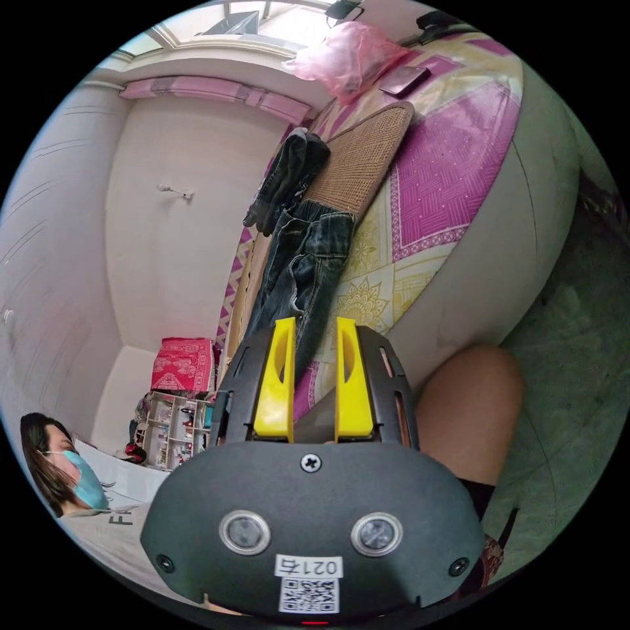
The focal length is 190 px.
> Which is more close to camera, pixel (209,352) or pixel (226,230)?
pixel (226,230)
> pixel (188,417) or pixel (239,208) nearer to camera
pixel (239,208)
> How far does pixel (151,296) lie from the point of view of this shot? Roughly is fine. Write numbers in words.
seven feet
> Determine the distance from pixel (239,208) to pixel (226,230). Roughly is fine. Write numbers in words.
one foot
